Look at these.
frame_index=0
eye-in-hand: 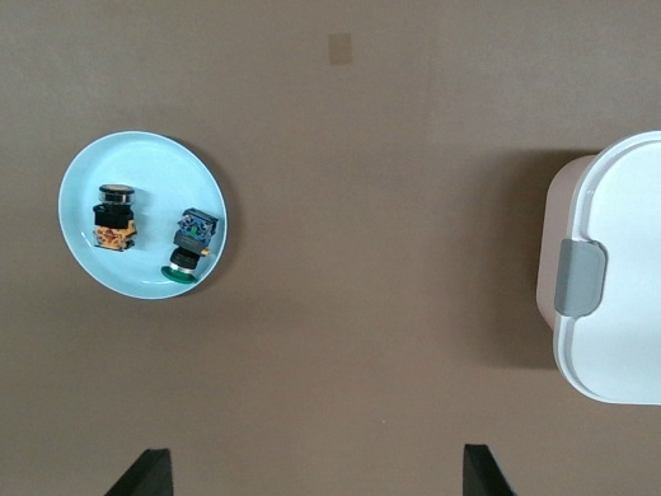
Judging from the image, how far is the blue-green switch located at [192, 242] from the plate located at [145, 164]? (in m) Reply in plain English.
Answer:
Just about 0.101 meters.
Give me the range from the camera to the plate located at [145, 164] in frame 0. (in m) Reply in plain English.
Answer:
That's 0.551 meters.
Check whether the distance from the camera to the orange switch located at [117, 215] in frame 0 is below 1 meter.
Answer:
Yes
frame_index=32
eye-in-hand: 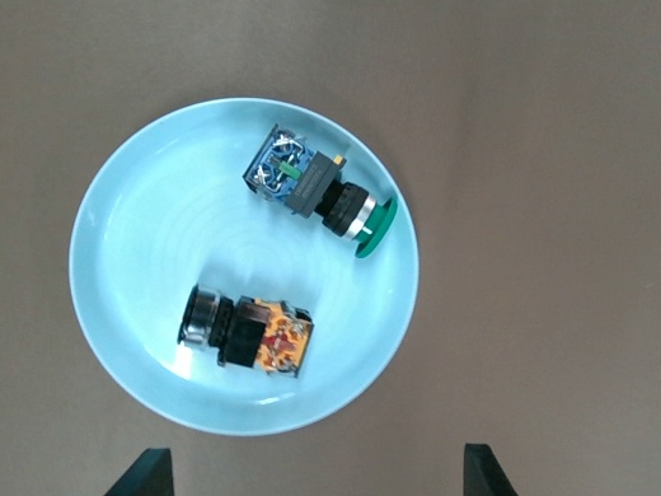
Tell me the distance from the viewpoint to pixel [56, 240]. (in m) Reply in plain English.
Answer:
It's roughly 0.270 meters from the lens.
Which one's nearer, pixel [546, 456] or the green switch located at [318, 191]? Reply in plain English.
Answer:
The green switch located at [318, 191] is in front.
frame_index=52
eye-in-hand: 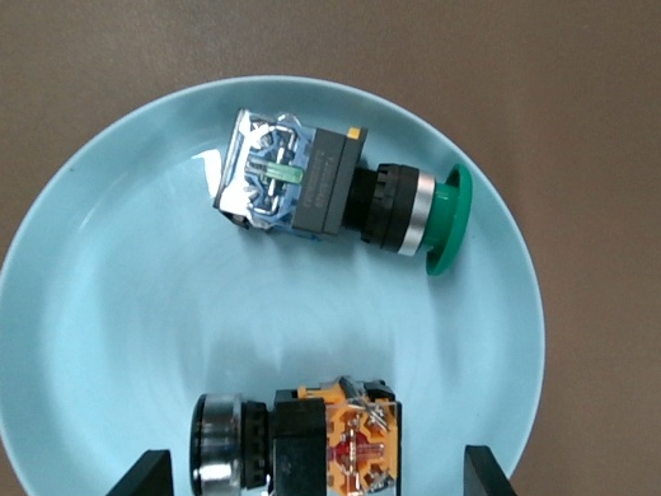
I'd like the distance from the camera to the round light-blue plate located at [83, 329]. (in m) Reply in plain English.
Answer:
The camera is 0.176 meters from the round light-blue plate located at [83, 329].
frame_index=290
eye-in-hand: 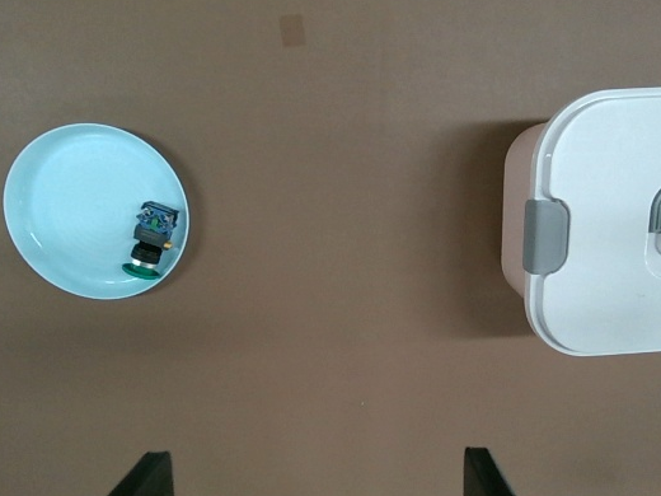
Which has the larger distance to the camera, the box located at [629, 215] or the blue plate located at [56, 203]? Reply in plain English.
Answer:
the blue plate
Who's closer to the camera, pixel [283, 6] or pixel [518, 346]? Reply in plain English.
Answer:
Pixel [283, 6] is closest.
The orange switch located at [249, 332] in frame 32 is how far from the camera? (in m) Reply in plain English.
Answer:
Estimated at 0.258 meters.
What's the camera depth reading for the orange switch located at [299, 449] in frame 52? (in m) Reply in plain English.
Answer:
Maybe 0.153 meters.
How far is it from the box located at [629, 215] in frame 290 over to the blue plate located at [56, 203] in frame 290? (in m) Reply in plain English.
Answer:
Straight line: 0.561 meters.
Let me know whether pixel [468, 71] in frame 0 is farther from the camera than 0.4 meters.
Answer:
Yes
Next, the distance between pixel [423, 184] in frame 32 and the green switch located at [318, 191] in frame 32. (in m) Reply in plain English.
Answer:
That's roughly 0.073 meters.
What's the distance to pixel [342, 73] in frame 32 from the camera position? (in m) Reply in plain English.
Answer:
Maybe 0.281 meters.
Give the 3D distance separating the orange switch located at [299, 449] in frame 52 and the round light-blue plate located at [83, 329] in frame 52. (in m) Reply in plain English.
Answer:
I get 0.088 meters.
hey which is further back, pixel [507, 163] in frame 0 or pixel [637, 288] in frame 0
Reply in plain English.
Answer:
Pixel [507, 163] in frame 0 is the farther one.
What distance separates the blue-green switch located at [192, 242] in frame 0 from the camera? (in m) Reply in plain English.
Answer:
About 0.538 meters from the camera.
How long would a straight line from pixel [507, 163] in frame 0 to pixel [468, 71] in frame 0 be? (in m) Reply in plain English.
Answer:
About 0.104 meters apart.
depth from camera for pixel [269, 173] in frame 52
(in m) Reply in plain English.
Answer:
Pixel [269, 173] in frame 52 sits about 0.156 meters away.
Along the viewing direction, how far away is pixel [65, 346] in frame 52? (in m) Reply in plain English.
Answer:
It's about 0.175 meters away.
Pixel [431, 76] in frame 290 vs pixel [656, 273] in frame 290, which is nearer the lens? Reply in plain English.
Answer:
Looks like pixel [656, 273] in frame 290.
